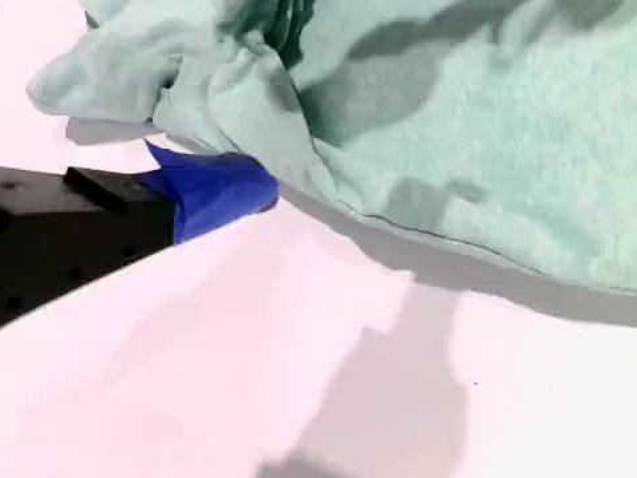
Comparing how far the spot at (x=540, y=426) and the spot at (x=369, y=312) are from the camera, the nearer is the spot at (x=540, y=426).
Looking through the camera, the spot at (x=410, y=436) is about 5.0 inches away.
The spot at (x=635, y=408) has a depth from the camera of 4.1 inches.
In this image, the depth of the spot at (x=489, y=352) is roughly 4.7 inches.
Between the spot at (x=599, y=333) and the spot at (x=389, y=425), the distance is 2.0 inches.
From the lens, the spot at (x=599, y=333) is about 4.3 inches away.
